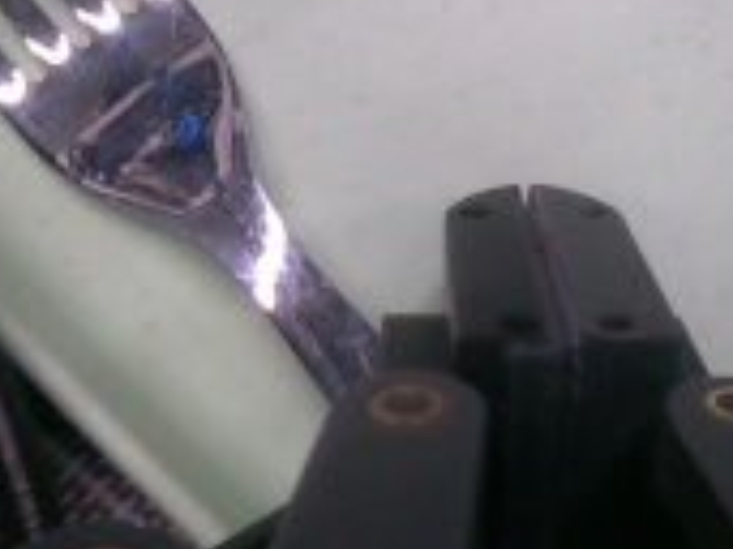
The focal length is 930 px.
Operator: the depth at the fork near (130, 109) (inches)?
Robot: 4.3 inches
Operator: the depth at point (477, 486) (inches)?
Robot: 2.7 inches
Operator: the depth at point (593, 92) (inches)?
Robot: 4.3 inches
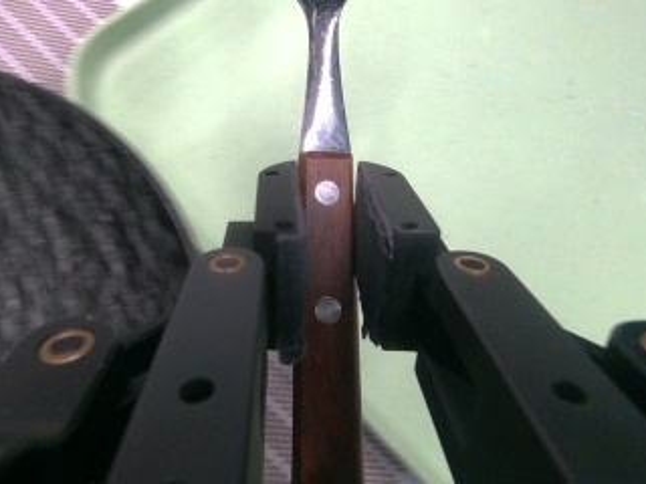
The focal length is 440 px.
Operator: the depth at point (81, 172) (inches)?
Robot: 5.8 inches
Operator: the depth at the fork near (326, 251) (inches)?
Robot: 3.9 inches
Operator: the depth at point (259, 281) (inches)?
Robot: 2.9 inches
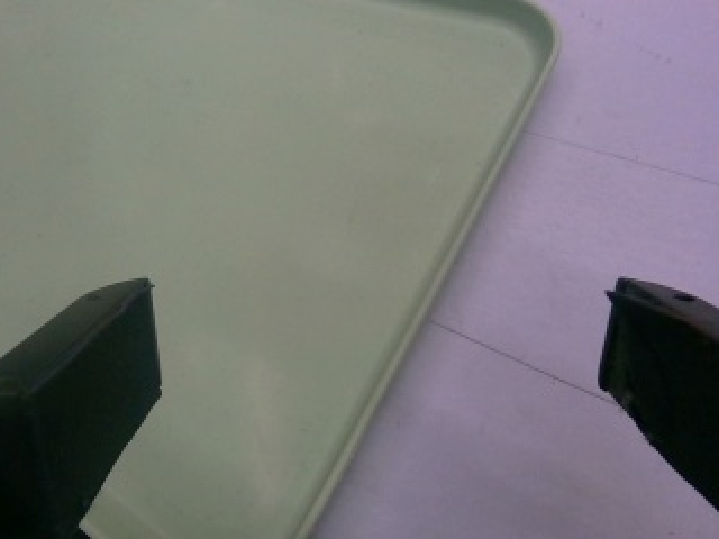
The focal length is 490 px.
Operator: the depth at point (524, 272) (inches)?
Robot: 7.4 inches
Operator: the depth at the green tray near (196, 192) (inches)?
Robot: 8.7 inches
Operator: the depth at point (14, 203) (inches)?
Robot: 9.2 inches
